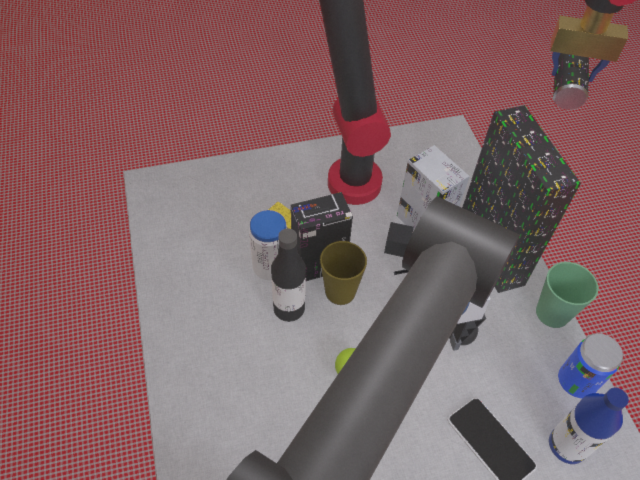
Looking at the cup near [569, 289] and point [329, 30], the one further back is the cup near [569, 289].
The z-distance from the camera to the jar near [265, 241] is one thousand one hundred forty-two millimetres.
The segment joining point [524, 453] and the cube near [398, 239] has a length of four hundred forty-six millimetres.
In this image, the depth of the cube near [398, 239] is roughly one thousand two hundred fifty-seven millimetres.
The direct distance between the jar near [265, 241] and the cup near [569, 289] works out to five hundred seventy-five millimetres.
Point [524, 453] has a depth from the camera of one thousand fifty-six millimetres.
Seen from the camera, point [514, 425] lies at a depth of one thousand ninety-two millimetres.
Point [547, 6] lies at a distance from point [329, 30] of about two thousand eight hundred four millimetres.
